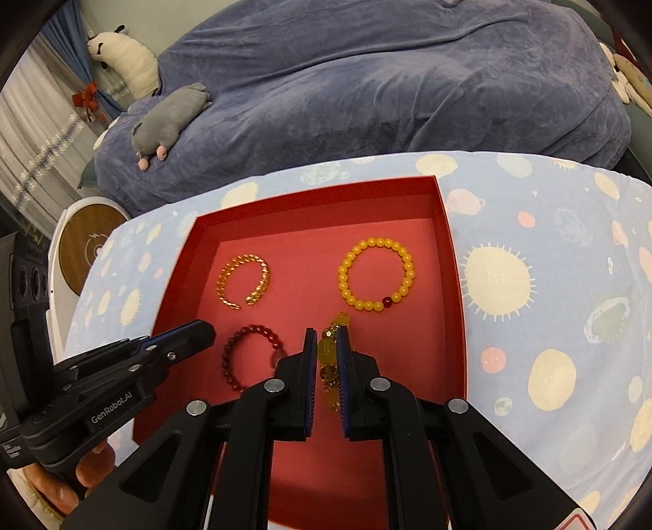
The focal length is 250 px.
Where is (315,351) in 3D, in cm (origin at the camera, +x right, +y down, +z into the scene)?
(-0.5, 3.3, 10.4)

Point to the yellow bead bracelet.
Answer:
(377, 275)

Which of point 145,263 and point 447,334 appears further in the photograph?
point 145,263

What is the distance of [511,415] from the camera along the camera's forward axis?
116 mm

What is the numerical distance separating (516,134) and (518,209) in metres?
0.558

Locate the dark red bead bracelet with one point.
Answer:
(251,356)

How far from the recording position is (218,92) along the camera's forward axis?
900 millimetres

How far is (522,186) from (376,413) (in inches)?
10.43

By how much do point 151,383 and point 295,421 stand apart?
0.083m

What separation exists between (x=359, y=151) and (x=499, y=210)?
552mm

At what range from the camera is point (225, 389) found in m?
0.189

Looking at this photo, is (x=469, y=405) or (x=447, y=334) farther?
(x=447, y=334)

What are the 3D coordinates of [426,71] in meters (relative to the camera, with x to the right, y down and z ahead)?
(0.270, -0.552, 0.481)

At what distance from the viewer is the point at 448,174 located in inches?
9.00

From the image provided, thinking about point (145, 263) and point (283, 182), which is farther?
point (145, 263)

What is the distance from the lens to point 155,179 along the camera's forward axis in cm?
79.5

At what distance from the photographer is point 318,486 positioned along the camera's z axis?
131 millimetres

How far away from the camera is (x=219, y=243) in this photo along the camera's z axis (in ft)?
0.914

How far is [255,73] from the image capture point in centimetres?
81.4
